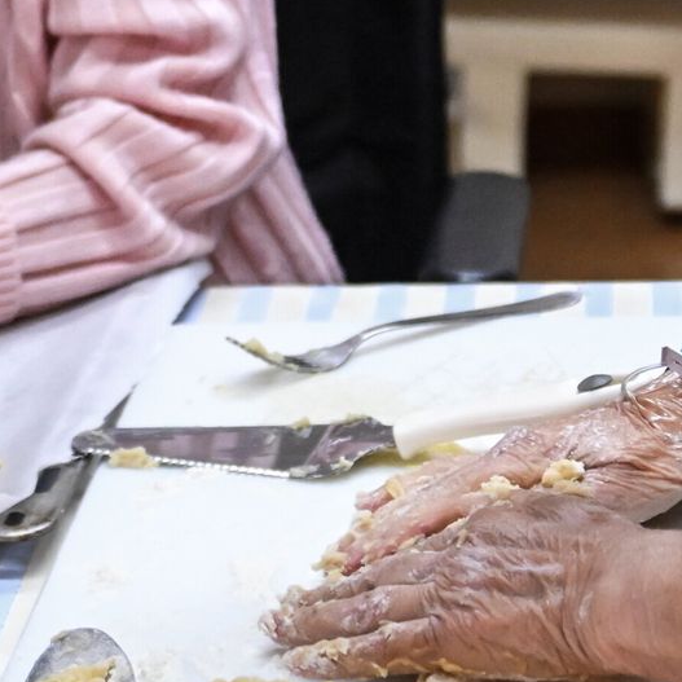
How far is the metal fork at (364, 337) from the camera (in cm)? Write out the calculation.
Endpoints: (238, 348), (579, 301)
Real size ≈ 29.7 cm
Apparent size = √((579 − 238)² + (348 − 301)²) = 344 px
Focal length ≈ 1830 px
Depth = focal length × real size / apparent size = 1830 × 29.7 / 344 = 158.0 cm
